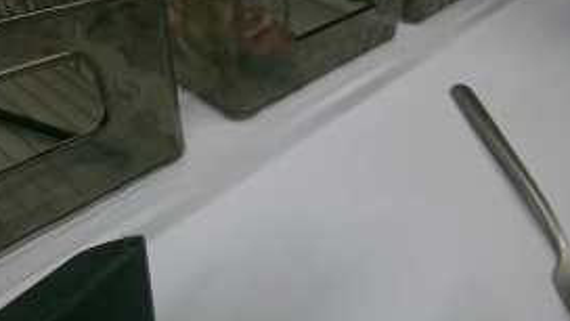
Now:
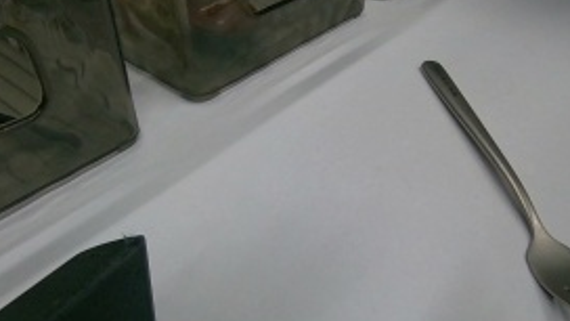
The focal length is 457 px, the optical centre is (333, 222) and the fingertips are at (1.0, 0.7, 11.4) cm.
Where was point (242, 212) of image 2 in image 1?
[278, 225]
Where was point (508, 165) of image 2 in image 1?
[536, 187]
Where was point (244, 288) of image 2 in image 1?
[278, 297]
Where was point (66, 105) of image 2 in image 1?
[121, 123]
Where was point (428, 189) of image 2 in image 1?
[457, 209]
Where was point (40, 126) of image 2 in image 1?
[99, 142]
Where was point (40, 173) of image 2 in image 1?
[95, 184]
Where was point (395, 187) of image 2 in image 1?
[424, 206]
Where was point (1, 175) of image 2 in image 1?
[61, 185]
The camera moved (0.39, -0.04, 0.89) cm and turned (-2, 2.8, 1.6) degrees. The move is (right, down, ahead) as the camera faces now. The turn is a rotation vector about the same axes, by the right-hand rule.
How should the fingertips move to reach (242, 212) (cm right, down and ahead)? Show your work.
Same point in image 1: (278, 225)
Lens distortion: small
With the camera's turn undone = (278, 225) rotated by (2, -2.8, -1.6) degrees = (255, 211)
Disparity in x = 255 - 242 = 13 px
Pixels from centre = 255 - 333 = -78 px
Depth = (focal length * move right - pixels from centre * move ahead) / disparity = (457 * 0.39 - (-78) * 0.89) / 13 = (178.23 - (-69.42)) / 13 = 247.65 / 13 = 19.1 cm
Right of the camera = (x - centre x) * depth / focal length = (242 - 333) * 19.1 / 457 = -3.8 cm
Down from the camera = (y - centre y) * depth / focal length = (212 - 222) * 19.1 / 457 = -0.4 cm
From the fingertips = (right, down, depth) - fingertips = (-3.8, -0.4, 19.1) - (1.0, 0.7, 11.4) = (-4.8, -1.1, 7.7) cm
If I closed now, would that point be between the fingertips? no
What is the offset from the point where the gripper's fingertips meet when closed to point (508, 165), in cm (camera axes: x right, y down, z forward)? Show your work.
Same point in image 1: (536, 187)
Lens distortion: small
With the camera's turn undone = (536, 187) rotated by (2, -2.8, -1.6) degrees = (509, 167)
Disparity in y = 167 - 165 = 2 px, too small to triangulate
Depth by eye ≈ 20.9 cm
Right of the camera = (x - centre x) * depth / focal length = (508 - 333) * 20.9 / 457 = 8.0 cm
Down from the camera = (y - centre y) * depth / focal length = (165 - 222) * 20.9 / 457 = -2.6 cm
From the fingertips = (right, down, depth) - fingertips = (8.0, -2.6, 20.9) - (1.0, 0.7, 11.4) = (7.0, -3.3, 9.5) cm
If I closed now, would that point be between the fingertips? no
